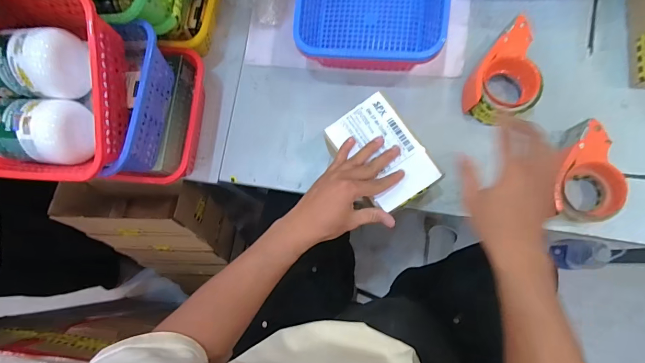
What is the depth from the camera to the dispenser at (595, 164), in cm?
51.7
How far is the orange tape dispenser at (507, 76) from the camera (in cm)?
54.5
